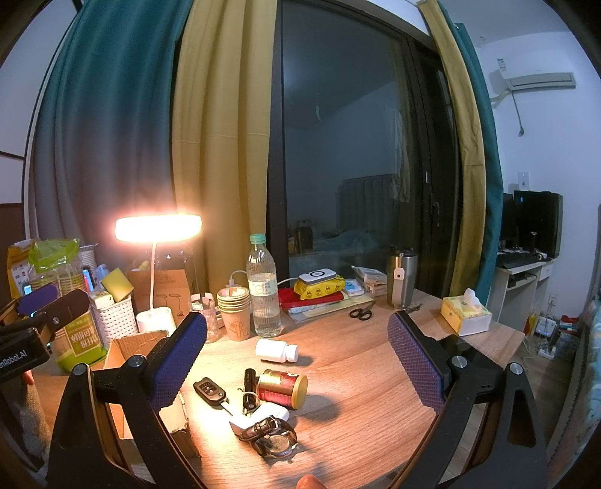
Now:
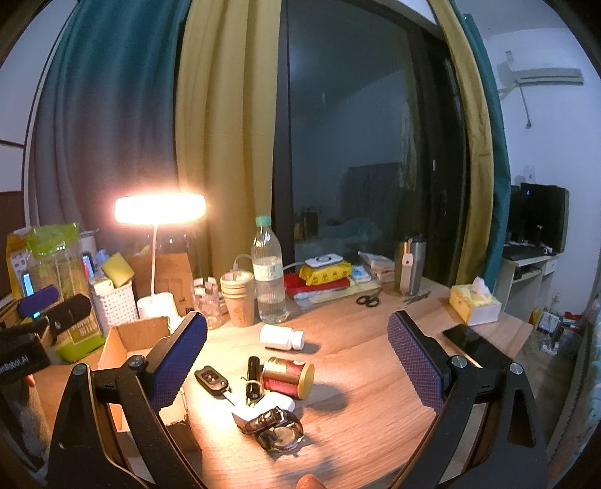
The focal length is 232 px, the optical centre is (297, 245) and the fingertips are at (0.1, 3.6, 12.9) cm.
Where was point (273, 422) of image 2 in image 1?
[268, 430]
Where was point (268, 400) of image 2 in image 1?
[263, 410]
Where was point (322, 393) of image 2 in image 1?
[315, 403]
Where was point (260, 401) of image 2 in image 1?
[256, 411]
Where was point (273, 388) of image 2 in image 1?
[268, 399]
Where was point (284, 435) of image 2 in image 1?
[279, 443]
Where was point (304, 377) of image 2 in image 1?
[298, 388]
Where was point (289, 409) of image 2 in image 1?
[284, 418]
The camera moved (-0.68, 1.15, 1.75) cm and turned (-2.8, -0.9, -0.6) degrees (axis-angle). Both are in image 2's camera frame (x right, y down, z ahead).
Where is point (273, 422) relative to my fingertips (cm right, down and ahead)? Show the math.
In image 1: (268, 430)
Lens distortion: too large to triangulate
Depth by eye ≈ 18.6 cm
Right of the camera ≈ -2.4 cm
Down from the camera ≈ 18.1 cm
Offset = (right, down, depth) - fingertips = (-2.4, 18.1, 18.6) - (0.1, 3.6, 12.9) = (-2.5, 14.5, 5.7) cm
Between the fingers? no
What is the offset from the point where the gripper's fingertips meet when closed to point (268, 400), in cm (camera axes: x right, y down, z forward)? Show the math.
In image 1: (263, 410)
Lens distortion: too large to triangulate
Depth by eye ≈ 25.7 cm
Right of the camera ≈ -3.9 cm
Down from the camera ≈ 20.6 cm
Offset = (right, down, depth) - fingertips = (-3.9, 20.6, 25.7) - (0.1, 3.6, 12.9) = (-4.0, 17.0, 12.8) cm
Between the fingers? no
